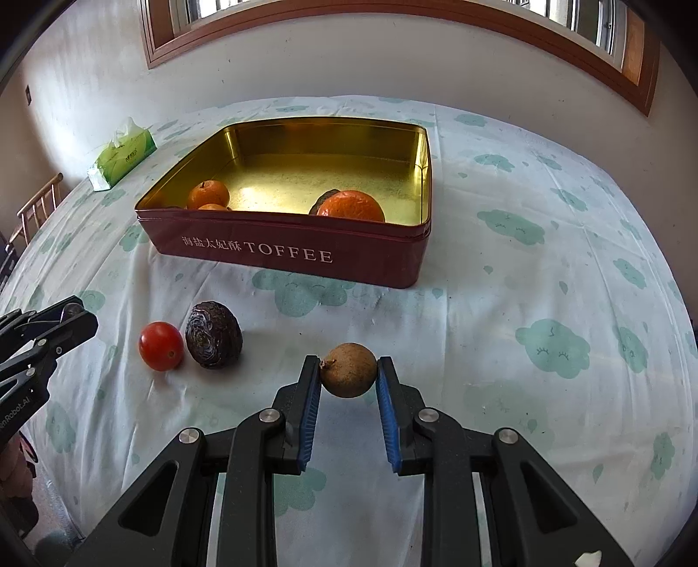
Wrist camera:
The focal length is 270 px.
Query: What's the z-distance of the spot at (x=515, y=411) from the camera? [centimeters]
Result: 12.3 cm
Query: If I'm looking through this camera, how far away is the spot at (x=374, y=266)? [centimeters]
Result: 16.2 cm
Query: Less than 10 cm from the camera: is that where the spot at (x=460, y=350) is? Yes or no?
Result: no
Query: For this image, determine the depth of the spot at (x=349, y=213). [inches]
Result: 5.8 in
